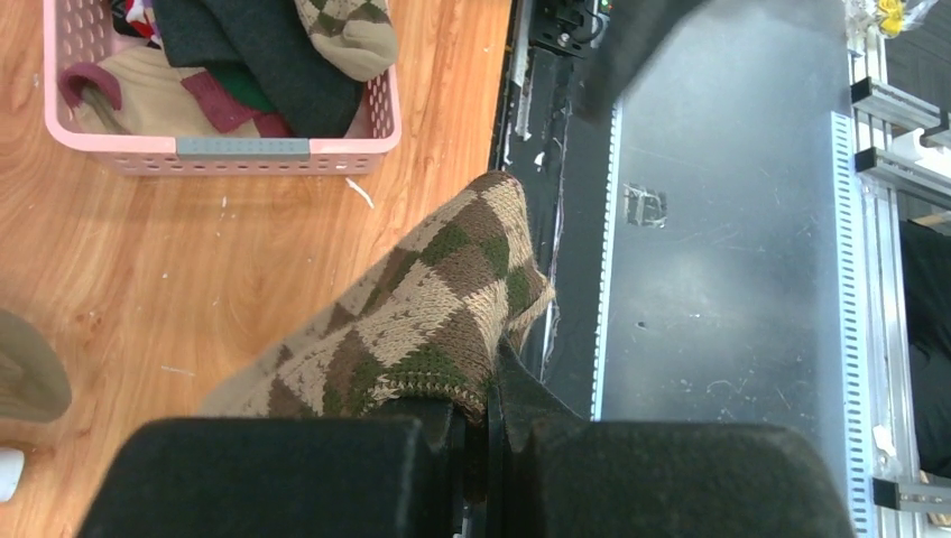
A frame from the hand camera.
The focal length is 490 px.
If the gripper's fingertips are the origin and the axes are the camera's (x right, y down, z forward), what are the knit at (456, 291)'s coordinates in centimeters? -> (-0.5, -1.5, -4.9)
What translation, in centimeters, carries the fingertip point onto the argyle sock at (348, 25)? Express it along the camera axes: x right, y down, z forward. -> (-9.4, -19.2, 18.6)
